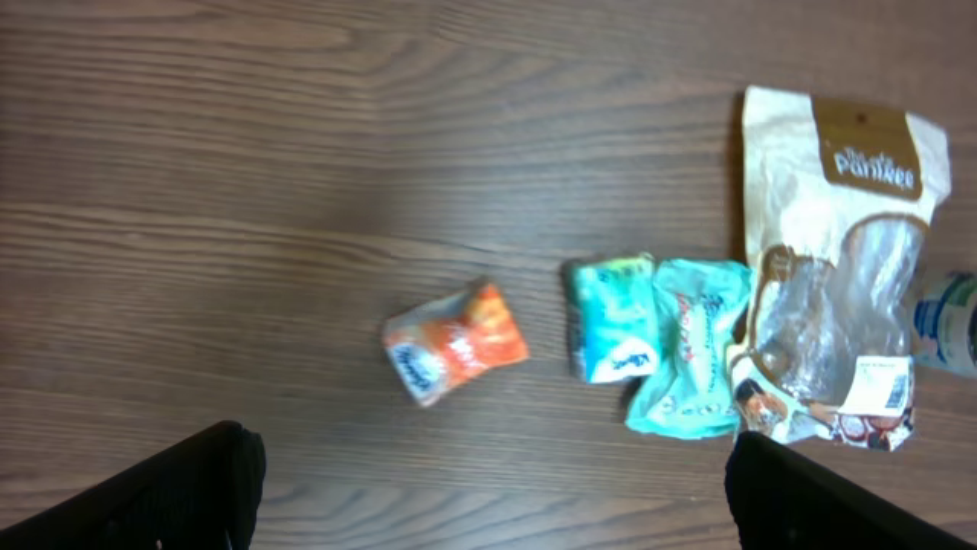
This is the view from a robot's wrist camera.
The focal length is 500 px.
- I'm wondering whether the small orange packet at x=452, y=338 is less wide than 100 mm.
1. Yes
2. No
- 1.
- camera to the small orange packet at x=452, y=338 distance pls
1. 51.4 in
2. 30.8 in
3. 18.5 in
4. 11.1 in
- 4.
